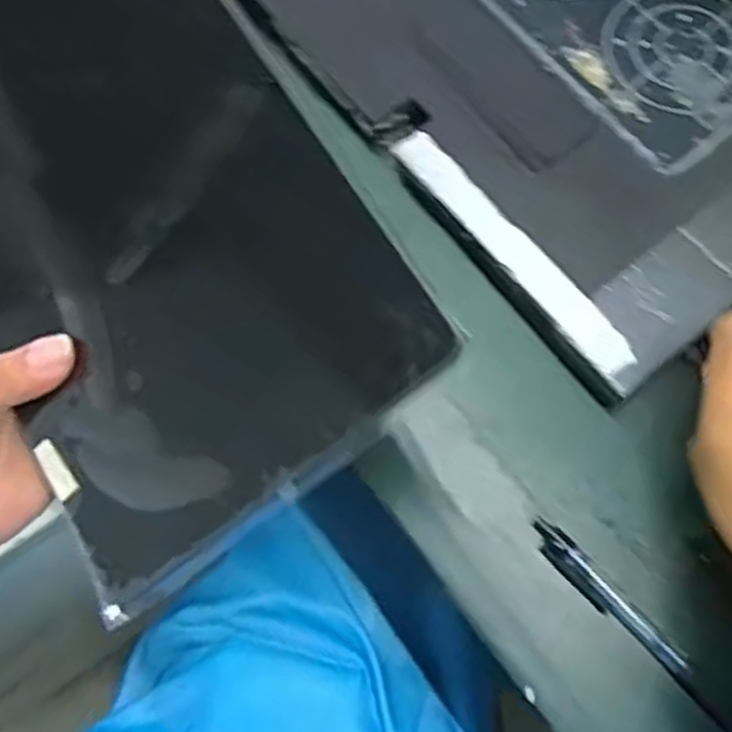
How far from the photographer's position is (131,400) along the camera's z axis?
12.67 inches

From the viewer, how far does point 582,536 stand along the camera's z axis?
0.411 metres

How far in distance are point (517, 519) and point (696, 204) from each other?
19.3 centimetres

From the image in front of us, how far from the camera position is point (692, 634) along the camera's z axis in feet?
1.267

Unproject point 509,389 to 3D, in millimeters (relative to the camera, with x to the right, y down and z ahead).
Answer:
(76, 12, 425)

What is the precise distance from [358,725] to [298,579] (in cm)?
10.2

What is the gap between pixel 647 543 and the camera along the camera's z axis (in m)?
0.408

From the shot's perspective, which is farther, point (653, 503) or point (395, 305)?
point (653, 503)

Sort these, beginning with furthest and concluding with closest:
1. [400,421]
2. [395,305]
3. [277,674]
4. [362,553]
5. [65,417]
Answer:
[362,553] → [277,674] → [400,421] → [65,417] → [395,305]

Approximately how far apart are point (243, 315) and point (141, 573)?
10.2 centimetres

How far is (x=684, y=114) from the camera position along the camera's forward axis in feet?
1.416

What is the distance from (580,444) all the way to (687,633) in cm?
10.1

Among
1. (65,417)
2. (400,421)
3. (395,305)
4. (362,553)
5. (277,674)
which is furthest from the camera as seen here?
(362,553)

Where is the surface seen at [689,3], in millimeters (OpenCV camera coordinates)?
(191, -214, 449)

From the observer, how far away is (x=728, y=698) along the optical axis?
0.369m

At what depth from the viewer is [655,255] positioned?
16.35 inches

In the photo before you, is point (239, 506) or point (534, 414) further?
point (534, 414)

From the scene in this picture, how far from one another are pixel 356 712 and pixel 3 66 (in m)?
0.414

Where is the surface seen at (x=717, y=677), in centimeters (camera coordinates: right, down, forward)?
(16.1, 14.2, 37.4)

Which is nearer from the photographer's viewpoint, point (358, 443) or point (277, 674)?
point (358, 443)

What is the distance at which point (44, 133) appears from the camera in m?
0.341

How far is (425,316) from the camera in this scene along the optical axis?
10.87 inches

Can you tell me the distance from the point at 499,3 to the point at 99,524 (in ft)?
1.173
